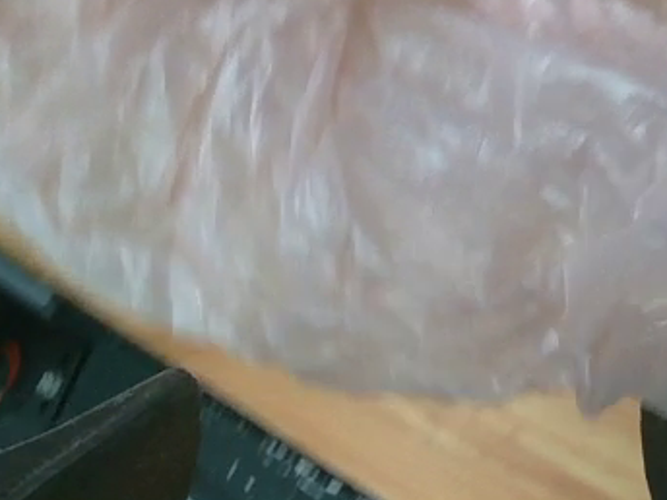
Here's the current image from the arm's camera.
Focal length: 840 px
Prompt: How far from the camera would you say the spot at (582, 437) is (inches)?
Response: Around 17.0 in.

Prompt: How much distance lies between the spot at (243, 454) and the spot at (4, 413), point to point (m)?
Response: Around 0.196 m.

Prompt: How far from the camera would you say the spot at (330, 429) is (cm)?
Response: Around 50.4 cm.

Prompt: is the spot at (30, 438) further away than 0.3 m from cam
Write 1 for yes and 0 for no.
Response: 1

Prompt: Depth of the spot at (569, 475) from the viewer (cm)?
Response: Around 43.3 cm.

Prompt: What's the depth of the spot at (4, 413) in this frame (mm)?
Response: Around 620 mm.

